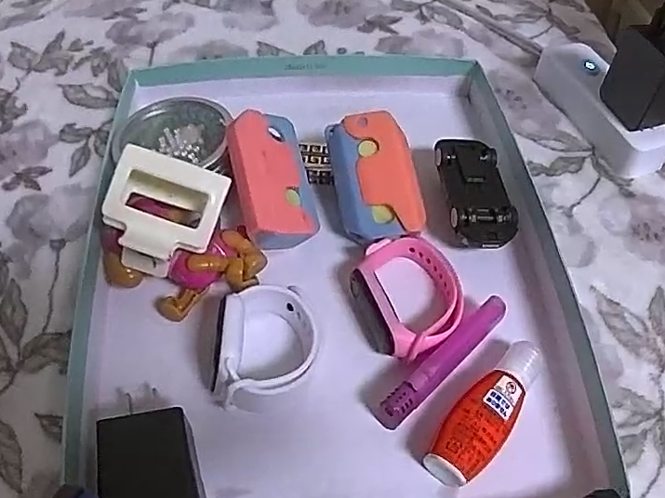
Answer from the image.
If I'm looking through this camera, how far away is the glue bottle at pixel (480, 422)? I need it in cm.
I'd estimate 23.3 cm.

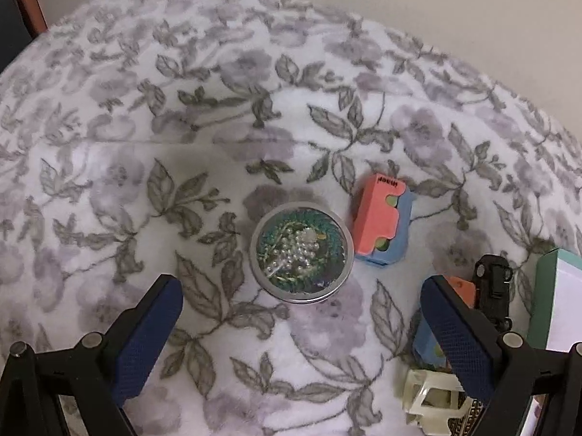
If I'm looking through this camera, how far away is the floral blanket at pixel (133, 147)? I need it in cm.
I'd estimate 24.2 cm.

